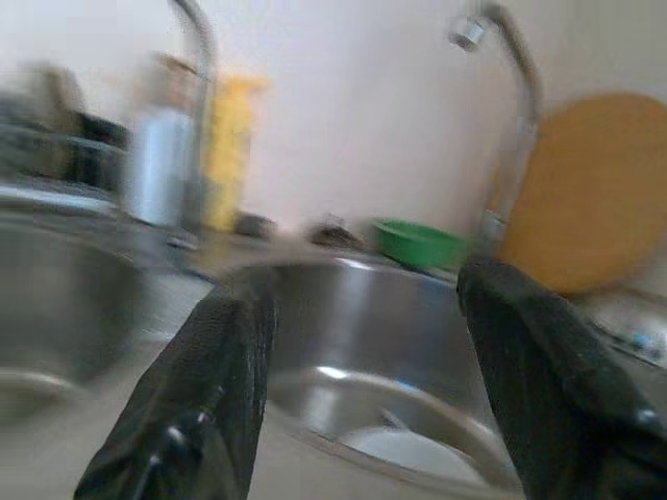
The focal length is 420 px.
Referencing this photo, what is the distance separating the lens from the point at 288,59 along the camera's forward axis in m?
0.56

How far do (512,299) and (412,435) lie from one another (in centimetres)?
45.3

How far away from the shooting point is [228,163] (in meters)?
0.52

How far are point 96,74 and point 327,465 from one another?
0.52 metres

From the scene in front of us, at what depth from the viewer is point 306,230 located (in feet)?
2.10

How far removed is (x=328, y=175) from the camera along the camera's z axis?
631 mm

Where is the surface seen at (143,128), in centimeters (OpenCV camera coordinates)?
(-21.6, -13.2, 47.8)

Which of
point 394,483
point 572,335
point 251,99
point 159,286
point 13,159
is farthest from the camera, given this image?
point 251,99

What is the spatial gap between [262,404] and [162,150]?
1.522 ft

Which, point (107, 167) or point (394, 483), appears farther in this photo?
point (107, 167)

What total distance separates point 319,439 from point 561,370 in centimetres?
16.4

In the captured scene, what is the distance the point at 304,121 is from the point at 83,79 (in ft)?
0.90

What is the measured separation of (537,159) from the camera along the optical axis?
26.43 inches

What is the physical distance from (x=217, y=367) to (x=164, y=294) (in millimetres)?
306

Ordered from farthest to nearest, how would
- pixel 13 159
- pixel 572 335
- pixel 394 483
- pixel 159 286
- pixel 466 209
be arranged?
pixel 466 209 > pixel 13 159 > pixel 159 286 > pixel 394 483 > pixel 572 335

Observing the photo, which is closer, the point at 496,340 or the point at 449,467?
the point at 496,340

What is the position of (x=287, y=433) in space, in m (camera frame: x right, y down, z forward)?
(-0.022, 0.090, 0.200)

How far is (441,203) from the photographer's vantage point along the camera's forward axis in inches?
28.88

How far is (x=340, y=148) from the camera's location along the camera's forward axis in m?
0.63

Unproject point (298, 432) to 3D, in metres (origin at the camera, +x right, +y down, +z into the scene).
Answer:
(-0.017, 0.091, 0.201)

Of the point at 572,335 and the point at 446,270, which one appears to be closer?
the point at 572,335

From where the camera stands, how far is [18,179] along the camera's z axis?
44.6 centimetres

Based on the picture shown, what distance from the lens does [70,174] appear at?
1.513 feet
